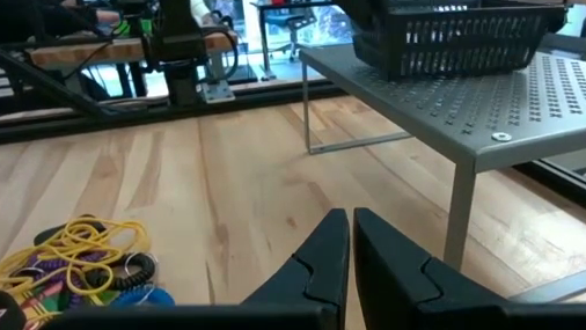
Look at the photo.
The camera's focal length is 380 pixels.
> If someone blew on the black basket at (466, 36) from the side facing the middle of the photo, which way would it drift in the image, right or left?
right
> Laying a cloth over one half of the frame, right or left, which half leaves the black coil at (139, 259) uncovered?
right
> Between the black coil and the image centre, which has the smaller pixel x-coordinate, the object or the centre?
the object
